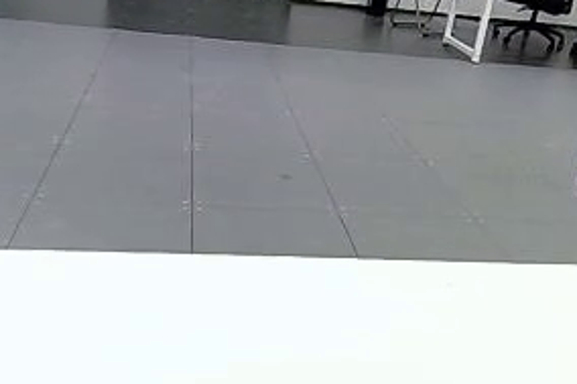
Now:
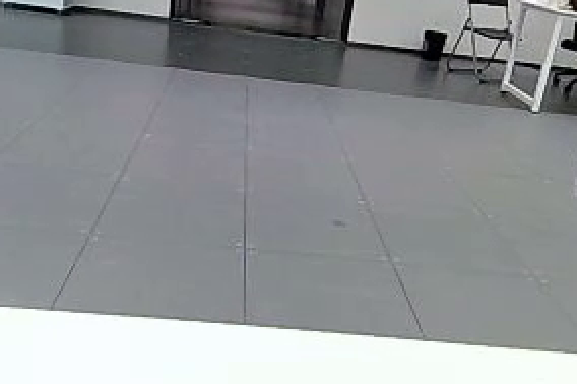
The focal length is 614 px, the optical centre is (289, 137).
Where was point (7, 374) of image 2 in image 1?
out of view
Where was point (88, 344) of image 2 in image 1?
[9, 276]
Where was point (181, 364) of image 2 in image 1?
[105, 289]
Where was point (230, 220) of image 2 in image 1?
[177, 178]
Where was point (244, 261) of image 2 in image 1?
[192, 216]
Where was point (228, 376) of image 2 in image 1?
[152, 298]
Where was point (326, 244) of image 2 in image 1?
[273, 197]
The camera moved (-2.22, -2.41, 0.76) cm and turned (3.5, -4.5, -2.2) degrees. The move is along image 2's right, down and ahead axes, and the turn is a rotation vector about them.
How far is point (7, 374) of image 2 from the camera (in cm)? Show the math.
Same point in image 1: out of view, so can't triangulate
Depth ≈ 34.4 cm
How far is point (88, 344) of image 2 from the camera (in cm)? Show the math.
Same point in image 1: (9, 276)
Lens distortion: small
Corrected for the turn = (9, 276) rotated by (-3.5, 4.5, 2.2) degrees = (56, 301)
Parallax in y = 301 − 344 = -43 px
Pixels from centre = 301 − 137 = 164 px
Depth = (focal length × move down − pixels from centre × move ahead) ÷ parallax = (614 × (-2.41) − 164 × 0.76) ÷ (-43) = (-1479.74 − 124.64) ÷ (-43) = -1604.38 ÷ (-43) = 37.3 cm
